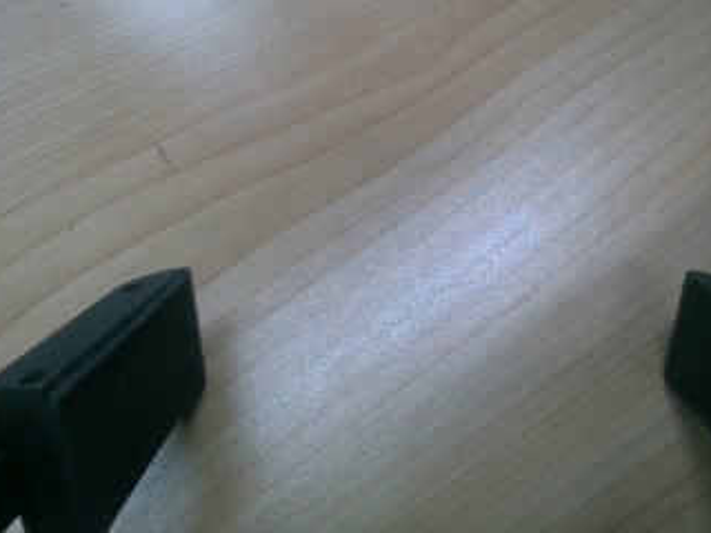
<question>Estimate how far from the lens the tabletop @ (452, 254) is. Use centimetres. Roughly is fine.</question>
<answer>12 centimetres.</answer>
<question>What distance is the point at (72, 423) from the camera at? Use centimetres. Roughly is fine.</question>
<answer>6 centimetres.</answer>
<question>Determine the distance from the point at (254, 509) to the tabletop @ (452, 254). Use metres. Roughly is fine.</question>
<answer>0.08 metres.</answer>
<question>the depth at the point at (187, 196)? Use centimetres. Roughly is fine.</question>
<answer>14 centimetres.</answer>
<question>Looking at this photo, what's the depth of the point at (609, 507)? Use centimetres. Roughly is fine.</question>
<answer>10 centimetres.</answer>
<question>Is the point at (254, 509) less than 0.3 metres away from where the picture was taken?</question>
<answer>Yes.</answer>
